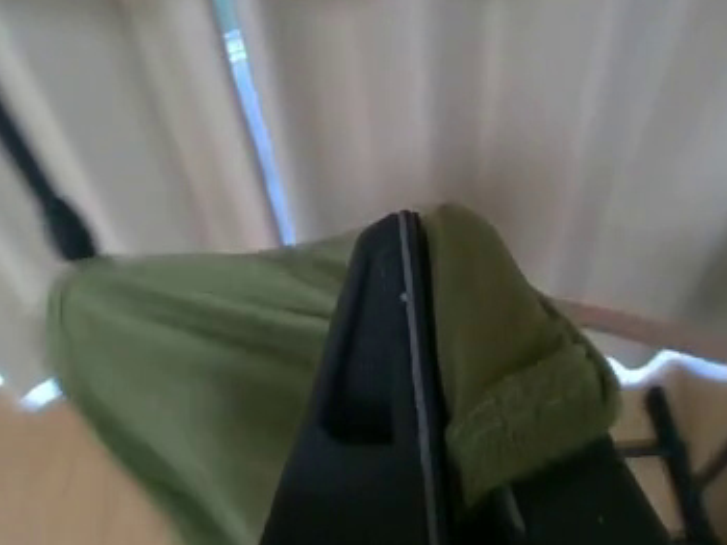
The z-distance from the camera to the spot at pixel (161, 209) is 36.3in.
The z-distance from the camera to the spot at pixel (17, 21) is 25.6in.
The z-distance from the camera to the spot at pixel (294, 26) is 26.9in.
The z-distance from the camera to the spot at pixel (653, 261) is 38.5in.
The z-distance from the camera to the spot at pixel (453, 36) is 27.2in.
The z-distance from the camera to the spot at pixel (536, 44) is 27.5in.
